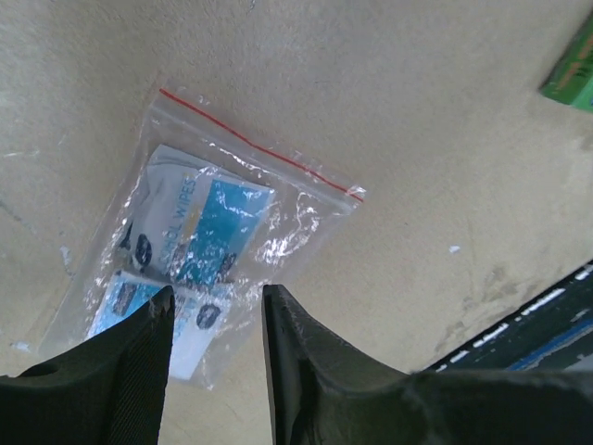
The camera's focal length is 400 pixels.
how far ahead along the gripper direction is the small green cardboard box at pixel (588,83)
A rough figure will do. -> 5 centimeters.
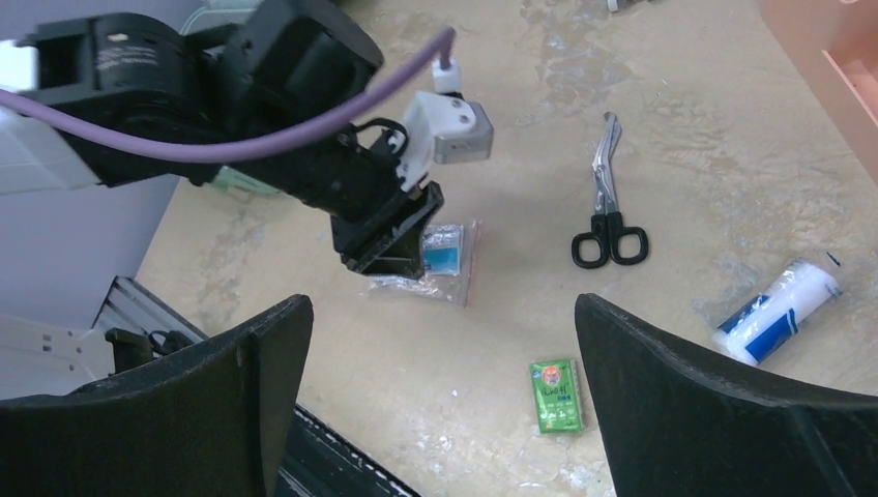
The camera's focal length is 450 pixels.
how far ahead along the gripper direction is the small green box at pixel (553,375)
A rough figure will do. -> 7 centimeters.
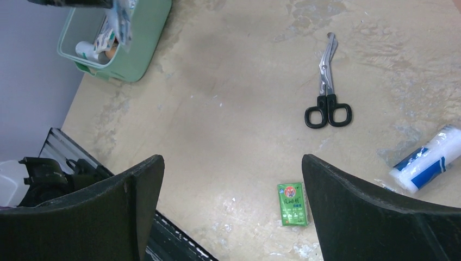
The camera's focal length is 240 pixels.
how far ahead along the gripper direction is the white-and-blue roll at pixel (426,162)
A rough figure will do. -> 5 centimeters.
